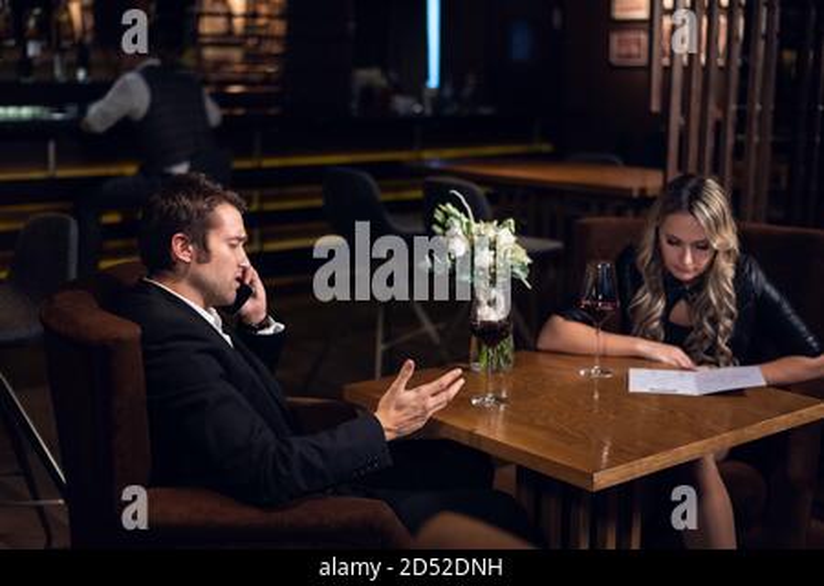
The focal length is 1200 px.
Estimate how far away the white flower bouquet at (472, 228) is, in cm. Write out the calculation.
Endpoints: (433, 212), (531, 263)
Physical size ≈ 22.5 cm
Size in the image = √((531 - 433)² + (263 - 212)²) = 110 px
Depth = focal length · physical size / size in the image = 1200 · 22.5 / 110 = 245.5 cm
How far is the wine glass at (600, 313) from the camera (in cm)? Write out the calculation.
Endpoints: (598, 259), (598, 378)
Physical size ≈ 25.0 cm
Size in the image = 378 - 259 = 119 px
Depth = focal length · physical size / size in the image = 1200 · 25.0 / 119 = 252.1 cm
